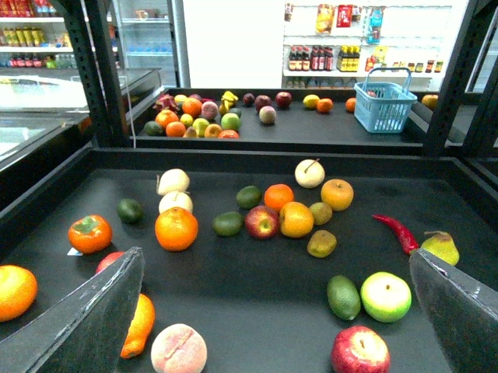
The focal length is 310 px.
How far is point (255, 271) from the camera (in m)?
0.663
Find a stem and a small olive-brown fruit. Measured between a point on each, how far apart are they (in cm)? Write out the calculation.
Stem: pixel (313, 165), depth ≈ 92.1 cm
Small olive-brown fruit: pixel (320, 213), depth ≈ 76.2 cm
Gap across the image ≈ 13.0 cm
Depth gap = 92.1 - 76.2 = 15.9 cm
Distance = sqrt(gap across the image^2 + depth gap^2) = sqrt(13.0^2 + 15.9^2) = 20.5 cm
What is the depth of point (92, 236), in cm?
67.4
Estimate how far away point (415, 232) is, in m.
0.771
